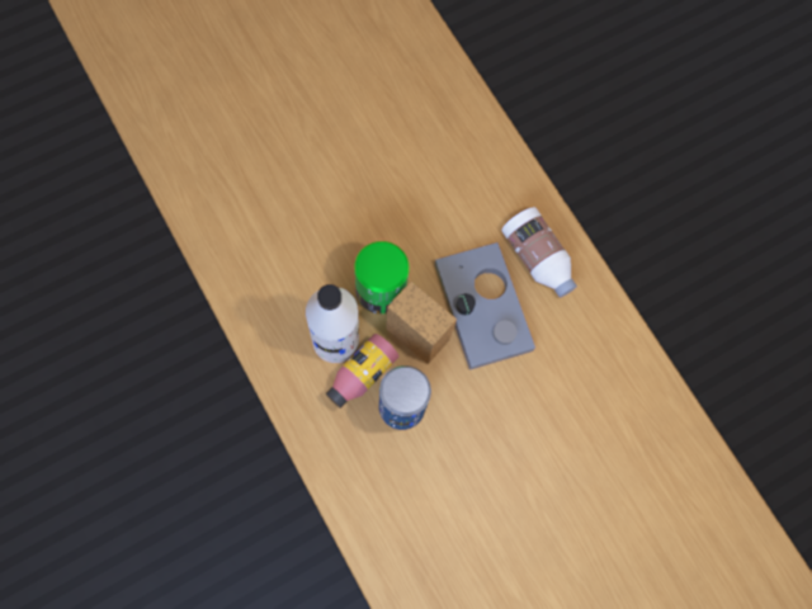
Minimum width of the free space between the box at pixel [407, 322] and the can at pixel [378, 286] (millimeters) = 7
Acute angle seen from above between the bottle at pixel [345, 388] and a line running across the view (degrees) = 47
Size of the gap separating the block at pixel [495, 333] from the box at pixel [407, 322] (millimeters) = 14
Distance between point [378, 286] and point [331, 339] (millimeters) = 102
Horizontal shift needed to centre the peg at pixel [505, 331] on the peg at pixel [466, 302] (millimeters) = 68
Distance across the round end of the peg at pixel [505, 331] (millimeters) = 33
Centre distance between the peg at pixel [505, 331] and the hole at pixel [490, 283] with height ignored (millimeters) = 77
